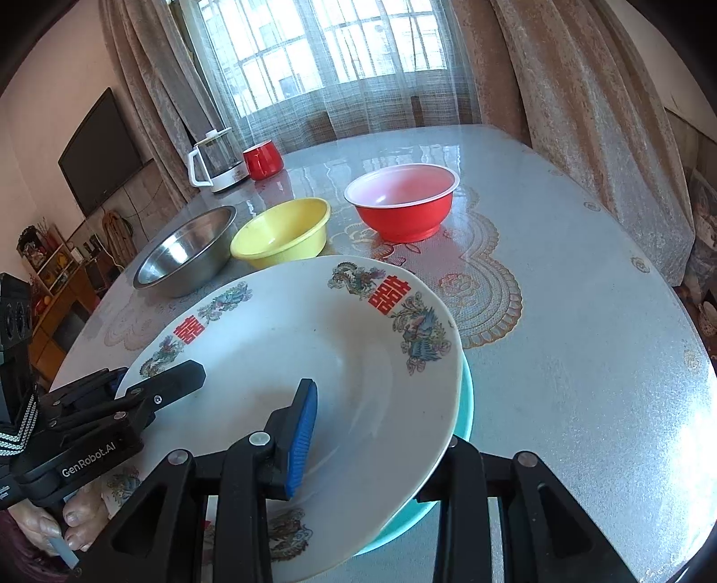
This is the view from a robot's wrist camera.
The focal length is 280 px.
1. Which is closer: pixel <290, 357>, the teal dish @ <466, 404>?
The teal dish @ <466, 404>.
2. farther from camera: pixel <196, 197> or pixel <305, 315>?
Pixel <196, 197>.
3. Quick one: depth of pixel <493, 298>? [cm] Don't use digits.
Nineteen centimetres.
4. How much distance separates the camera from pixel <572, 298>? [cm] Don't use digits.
Seventeen centimetres.
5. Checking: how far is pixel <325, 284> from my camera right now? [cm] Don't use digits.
Seventeen centimetres.
